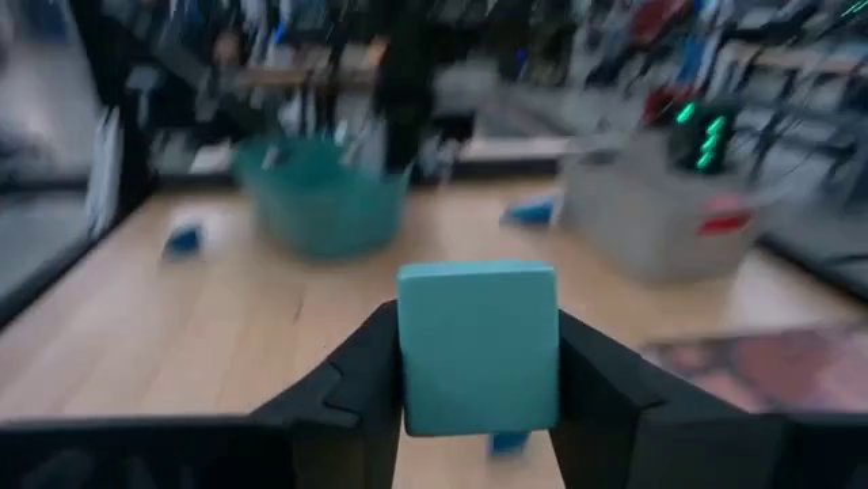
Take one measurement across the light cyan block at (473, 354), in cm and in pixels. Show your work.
Actual span ≈ 2.9 cm
Endpoints: (402, 354), (559, 354)
Apparent span = 559 − 402 = 157 px
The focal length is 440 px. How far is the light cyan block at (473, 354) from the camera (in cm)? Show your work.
Distance = focal length × actual span / apparent span = 440 × 2.9 / 157 = 8.1 cm
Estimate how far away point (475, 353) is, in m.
0.079
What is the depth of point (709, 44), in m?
3.611
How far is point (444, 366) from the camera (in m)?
0.079
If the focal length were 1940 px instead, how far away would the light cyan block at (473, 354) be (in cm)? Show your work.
Distance = focal length × actual span / apparent span = 1940 × 2.9 / 157 = 35.8 cm
